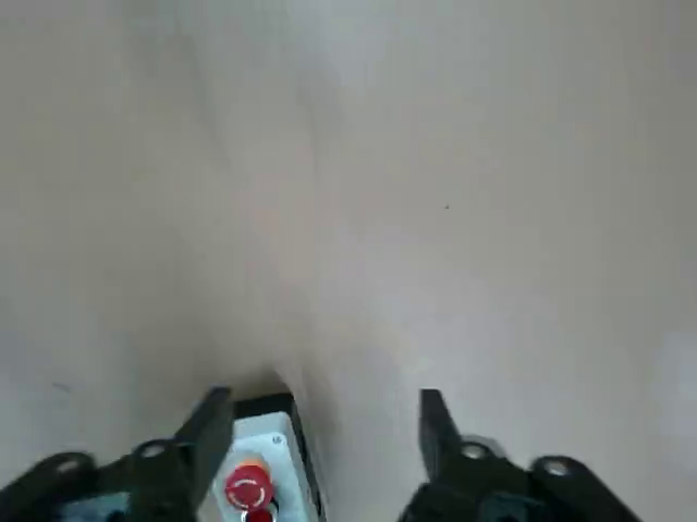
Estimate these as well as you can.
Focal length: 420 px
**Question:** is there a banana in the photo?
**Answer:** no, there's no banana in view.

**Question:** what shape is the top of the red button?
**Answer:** the top of the red button is round.

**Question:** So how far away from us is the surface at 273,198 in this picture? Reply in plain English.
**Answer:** Maybe 0.363 m.

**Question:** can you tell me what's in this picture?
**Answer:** a pale, mostly bare surface with black gripper fingers along the bottom edge and a light-coloured control box with red buttons between them.

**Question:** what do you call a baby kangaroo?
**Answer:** a joey

